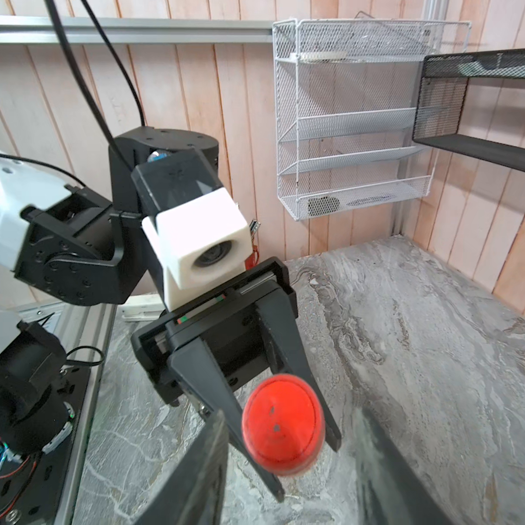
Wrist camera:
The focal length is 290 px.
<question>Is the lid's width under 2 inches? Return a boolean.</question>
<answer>True</answer>
